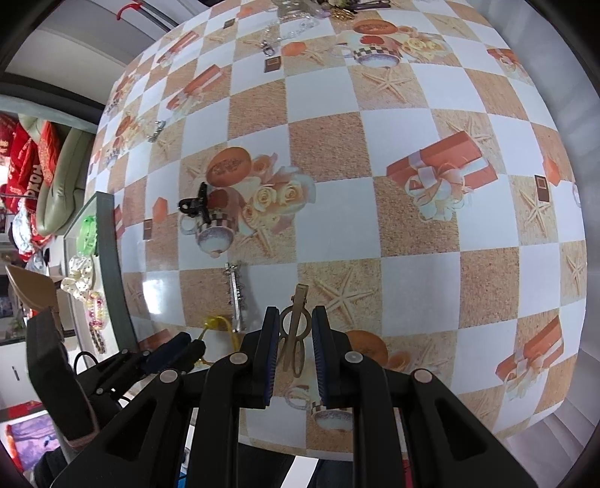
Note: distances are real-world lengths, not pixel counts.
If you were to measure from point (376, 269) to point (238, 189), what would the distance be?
0.459 ft

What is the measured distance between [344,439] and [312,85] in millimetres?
345

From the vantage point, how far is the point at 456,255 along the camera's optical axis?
148 mm

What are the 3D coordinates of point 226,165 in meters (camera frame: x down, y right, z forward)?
(-0.089, -0.066, 0.208)

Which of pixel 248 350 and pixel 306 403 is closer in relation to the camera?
pixel 248 350

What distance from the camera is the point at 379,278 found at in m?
0.167

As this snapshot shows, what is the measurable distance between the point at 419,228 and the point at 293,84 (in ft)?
0.596

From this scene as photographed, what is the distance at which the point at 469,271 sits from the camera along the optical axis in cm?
14.4

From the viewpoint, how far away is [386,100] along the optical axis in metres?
0.160

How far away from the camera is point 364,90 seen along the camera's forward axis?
166 mm

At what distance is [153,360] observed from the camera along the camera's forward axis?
163 millimetres

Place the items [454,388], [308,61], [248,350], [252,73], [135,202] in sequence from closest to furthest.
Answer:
1. [248,350]
2. [454,388]
3. [308,61]
4. [252,73]
5. [135,202]

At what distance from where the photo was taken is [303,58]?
0.599 ft

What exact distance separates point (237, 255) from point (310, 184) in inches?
3.48

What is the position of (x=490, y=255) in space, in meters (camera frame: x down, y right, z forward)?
(0.000, 0.160, 0.137)

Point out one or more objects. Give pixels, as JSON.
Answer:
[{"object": "clear chain", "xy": [284, 33]}, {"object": "gold hair clip", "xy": [296, 330]}]

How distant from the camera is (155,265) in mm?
241

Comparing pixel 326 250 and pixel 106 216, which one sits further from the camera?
pixel 106 216
